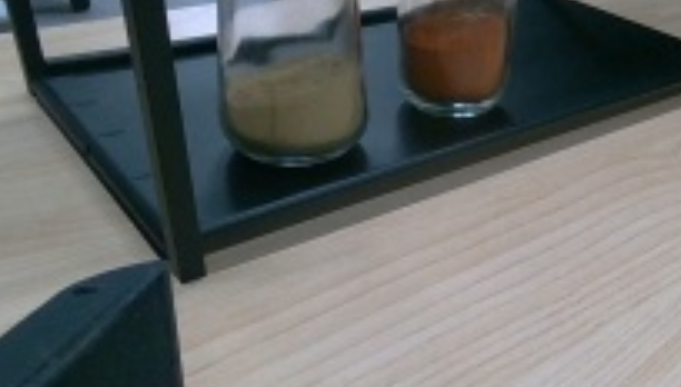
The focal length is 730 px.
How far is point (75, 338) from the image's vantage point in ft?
0.255

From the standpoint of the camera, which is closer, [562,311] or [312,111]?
[562,311]

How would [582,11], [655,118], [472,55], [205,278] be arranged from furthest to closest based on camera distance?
[582,11]
[655,118]
[472,55]
[205,278]

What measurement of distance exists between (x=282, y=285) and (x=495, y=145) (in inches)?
6.09

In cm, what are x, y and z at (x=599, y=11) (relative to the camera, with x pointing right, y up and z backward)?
(22.3, 15.7, -61.2)

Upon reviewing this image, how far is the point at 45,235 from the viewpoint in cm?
33.5

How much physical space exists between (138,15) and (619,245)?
228mm

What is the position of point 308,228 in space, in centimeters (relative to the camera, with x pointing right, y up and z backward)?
(-1.4, -1.7, -34.3)

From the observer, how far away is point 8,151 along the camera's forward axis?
0.401 m

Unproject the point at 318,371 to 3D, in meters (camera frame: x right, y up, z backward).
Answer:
(-0.007, -0.065, -0.262)

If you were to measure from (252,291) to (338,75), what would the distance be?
11.0 cm

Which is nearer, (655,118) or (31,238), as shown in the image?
(31,238)

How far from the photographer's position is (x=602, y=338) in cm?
27.5

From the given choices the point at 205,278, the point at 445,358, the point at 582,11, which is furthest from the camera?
the point at 582,11

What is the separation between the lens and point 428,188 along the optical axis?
1.235ft

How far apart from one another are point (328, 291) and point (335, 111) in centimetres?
9.2

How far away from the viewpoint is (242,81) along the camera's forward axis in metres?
0.342

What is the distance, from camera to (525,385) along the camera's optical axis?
0.253 metres

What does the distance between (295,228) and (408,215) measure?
0.055 meters

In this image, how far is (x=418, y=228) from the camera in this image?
0.343 meters

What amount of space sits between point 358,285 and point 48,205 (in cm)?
15.4

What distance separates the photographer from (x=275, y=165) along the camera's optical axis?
1.207 ft

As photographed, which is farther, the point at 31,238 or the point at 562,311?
the point at 31,238
